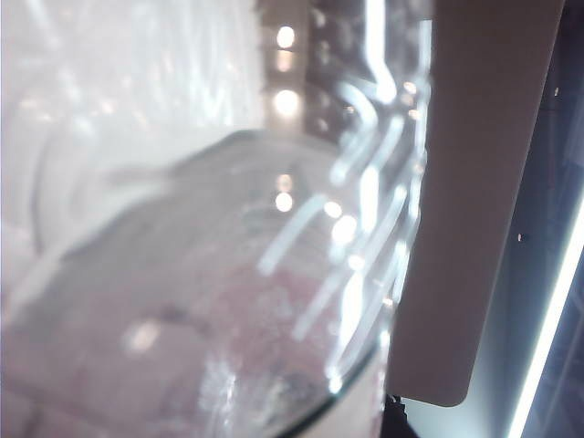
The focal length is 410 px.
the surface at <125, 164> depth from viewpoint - 39.4 centimetres
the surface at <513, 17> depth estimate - 45.6 centimetres
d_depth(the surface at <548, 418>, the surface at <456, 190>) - 218.5 centimetres
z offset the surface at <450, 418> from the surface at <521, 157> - 239.0 centimetres
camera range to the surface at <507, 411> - 293.7 centimetres
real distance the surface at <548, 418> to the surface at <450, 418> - 62.0 centimetres
